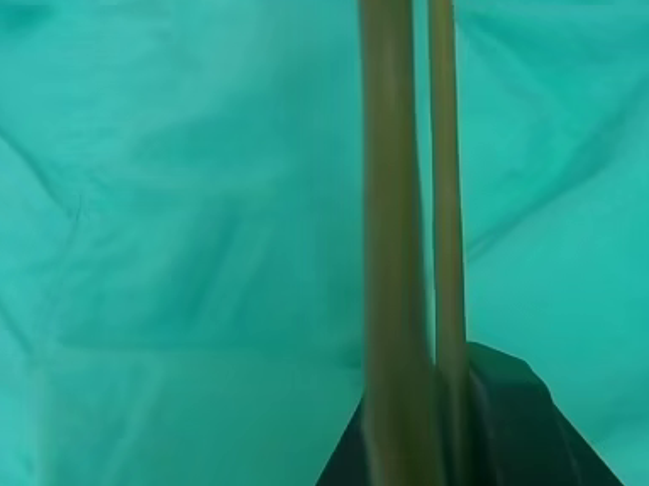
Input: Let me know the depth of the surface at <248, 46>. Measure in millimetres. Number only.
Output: 192
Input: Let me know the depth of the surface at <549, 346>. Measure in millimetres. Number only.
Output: 149
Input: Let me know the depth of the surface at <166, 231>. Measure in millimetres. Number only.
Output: 176
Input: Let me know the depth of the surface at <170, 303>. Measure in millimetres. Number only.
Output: 167
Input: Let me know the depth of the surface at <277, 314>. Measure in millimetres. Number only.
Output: 163
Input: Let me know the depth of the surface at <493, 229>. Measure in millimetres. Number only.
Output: 161
